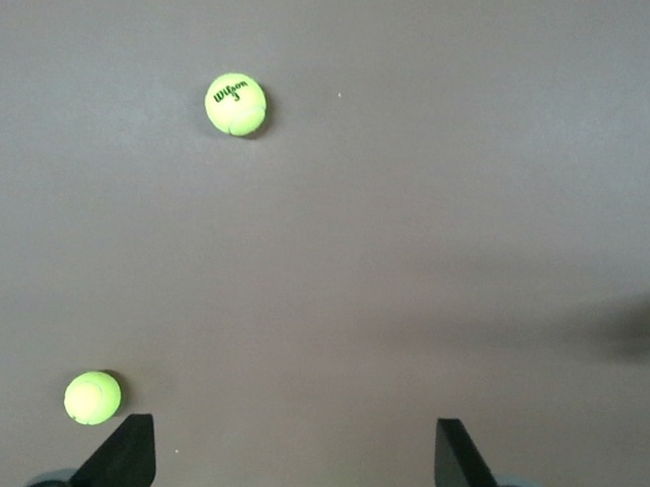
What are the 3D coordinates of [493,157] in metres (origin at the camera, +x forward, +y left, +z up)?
(0.597, -0.210, 0.107)

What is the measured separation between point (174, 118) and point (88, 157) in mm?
121

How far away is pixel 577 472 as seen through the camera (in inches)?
25.79

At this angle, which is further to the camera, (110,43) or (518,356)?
(518,356)

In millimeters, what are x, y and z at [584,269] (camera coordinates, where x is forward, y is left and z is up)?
(616, -336, -34)

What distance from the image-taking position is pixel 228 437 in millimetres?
655

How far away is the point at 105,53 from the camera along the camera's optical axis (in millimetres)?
586

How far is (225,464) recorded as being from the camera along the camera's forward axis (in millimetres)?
662

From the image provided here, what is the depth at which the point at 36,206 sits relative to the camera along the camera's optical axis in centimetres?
61.4

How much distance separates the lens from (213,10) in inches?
22.74

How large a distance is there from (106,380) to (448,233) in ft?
1.585

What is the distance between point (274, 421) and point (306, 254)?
0.781 feet

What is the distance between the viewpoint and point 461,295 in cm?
62.2

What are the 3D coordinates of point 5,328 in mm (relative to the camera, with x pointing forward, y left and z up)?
(638, 432, -115)

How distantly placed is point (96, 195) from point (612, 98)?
25.69 inches

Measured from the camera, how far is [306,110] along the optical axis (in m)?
0.593

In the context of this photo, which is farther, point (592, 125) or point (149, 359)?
point (149, 359)

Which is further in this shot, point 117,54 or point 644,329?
point 644,329

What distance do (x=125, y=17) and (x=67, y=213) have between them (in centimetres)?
25.2

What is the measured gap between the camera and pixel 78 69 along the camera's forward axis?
23.22 inches

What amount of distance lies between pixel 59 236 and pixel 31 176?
0.081 meters
